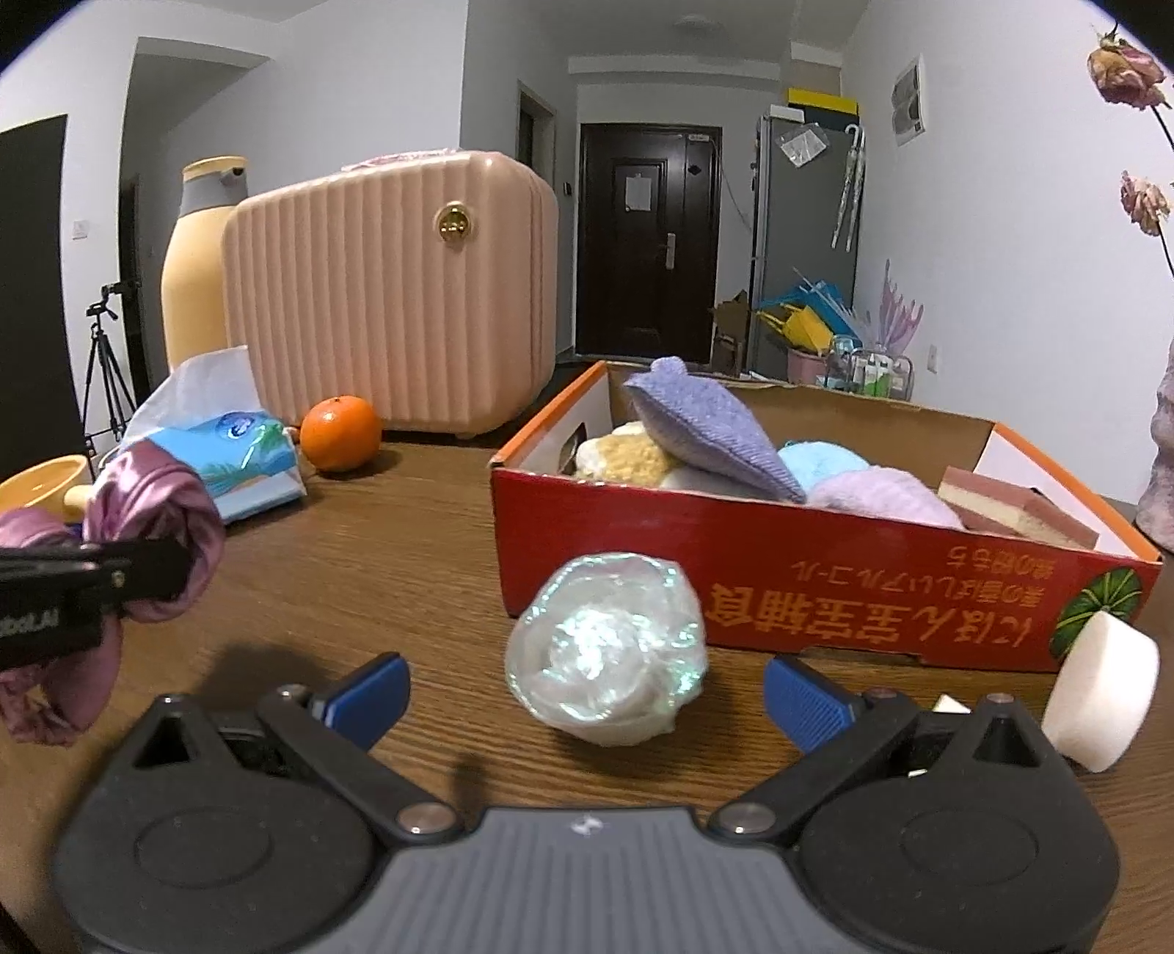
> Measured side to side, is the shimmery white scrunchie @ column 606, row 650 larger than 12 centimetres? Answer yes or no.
No
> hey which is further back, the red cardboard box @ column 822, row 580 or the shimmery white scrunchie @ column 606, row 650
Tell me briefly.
the red cardboard box
